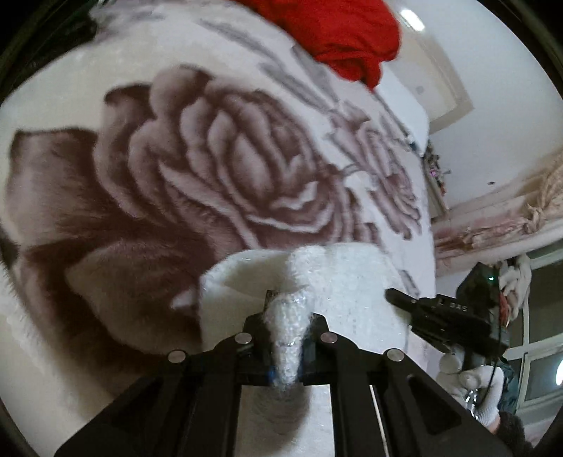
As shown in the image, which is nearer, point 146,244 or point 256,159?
point 146,244

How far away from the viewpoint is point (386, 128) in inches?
27.64

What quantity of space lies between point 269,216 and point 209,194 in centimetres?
7.2

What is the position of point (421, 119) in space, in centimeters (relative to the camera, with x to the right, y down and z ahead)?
(88.4, -77.5, 101.4)

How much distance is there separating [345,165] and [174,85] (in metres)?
0.326

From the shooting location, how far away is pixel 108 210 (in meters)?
0.129

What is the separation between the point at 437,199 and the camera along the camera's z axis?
54.74 inches

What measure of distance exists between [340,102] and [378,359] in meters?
0.610

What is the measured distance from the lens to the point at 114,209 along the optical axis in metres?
0.132

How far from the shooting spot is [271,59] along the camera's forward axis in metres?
0.339

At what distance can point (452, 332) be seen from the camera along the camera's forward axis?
0.191m

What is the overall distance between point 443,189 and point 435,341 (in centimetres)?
173.3

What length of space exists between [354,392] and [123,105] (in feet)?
0.910

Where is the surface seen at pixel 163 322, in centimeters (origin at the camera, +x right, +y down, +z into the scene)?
(-9.1, 6.2, 13.9)

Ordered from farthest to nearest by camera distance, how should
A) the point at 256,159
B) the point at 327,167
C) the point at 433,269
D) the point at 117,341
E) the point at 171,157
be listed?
the point at 433,269 → the point at 327,167 → the point at 256,159 → the point at 171,157 → the point at 117,341

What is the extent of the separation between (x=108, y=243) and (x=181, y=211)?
0.226 ft

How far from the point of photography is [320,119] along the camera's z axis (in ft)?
1.255

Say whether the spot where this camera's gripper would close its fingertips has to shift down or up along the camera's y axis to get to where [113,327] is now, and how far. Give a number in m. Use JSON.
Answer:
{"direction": "down", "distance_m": 0.028}

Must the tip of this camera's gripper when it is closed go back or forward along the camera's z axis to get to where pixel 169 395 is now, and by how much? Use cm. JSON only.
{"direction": "back", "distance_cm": 8.5}

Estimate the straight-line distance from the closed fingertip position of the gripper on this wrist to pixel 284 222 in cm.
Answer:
13.0

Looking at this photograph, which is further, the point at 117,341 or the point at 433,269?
the point at 433,269

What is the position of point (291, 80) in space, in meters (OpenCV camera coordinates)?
(0.018, -0.335, 0.361)

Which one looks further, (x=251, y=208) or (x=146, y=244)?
(x=251, y=208)

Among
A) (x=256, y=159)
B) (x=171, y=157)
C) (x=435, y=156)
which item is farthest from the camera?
(x=435, y=156)

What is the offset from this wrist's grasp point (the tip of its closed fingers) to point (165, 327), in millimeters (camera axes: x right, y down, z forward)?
(-90, 31, 9)

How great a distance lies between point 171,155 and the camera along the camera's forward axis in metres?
0.174

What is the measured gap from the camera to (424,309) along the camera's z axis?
0.220 metres
